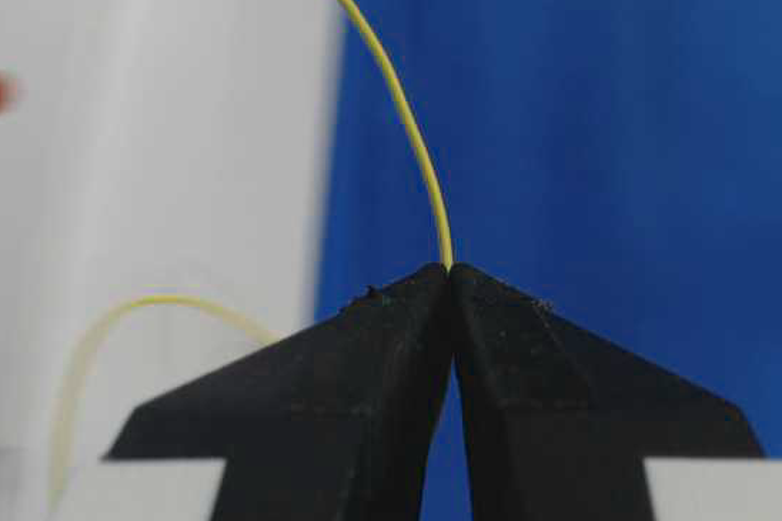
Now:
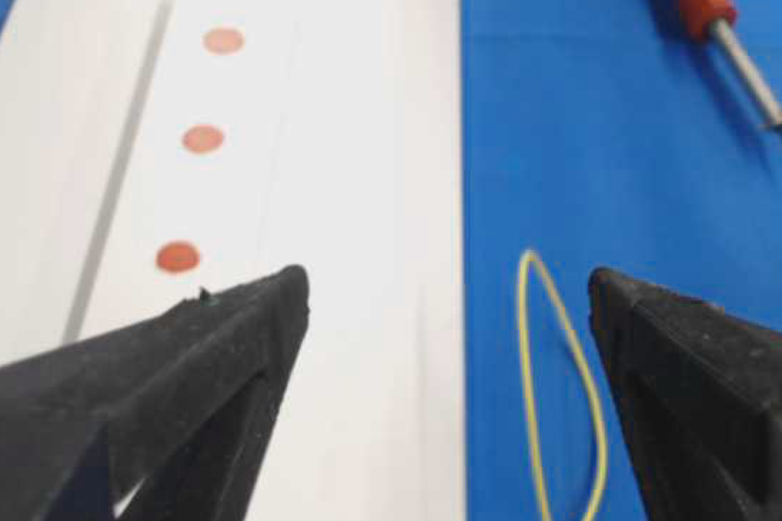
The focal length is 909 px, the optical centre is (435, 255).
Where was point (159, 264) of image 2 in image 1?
out of view
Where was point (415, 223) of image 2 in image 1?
[271, 221]
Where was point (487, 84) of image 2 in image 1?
out of view
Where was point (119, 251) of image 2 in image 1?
out of view
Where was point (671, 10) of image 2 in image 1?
out of view
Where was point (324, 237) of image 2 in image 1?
[154, 244]
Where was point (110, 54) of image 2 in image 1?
out of view
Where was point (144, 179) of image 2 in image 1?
out of view
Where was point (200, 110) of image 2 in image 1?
out of view
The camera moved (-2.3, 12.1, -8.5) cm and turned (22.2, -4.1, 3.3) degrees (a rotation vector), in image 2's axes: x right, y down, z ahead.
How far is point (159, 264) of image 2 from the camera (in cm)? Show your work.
Match in image 1: out of view, so can't triangulate
Estimated depth ≈ 33.4 cm
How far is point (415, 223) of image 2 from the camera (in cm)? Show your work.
Match in image 1: (271, 221)
Lens distortion: small
With the camera's turn undone = (271, 221) rotated by (-22.2, 4.1, -3.3) degrees = (339, 594)
Parallax in y = 594 - 223 = 371 px
Pixels from centre = 594 - 255 = 339 px
Depth = (focal length * move down - pixels from centre * move ahead) / parallax = (909 * 12.1 - 339 * (-8.5)) / 371 = (10998.9 - (-2881.5)) / 371 = 13880.4 / 371 = 37.4 cm
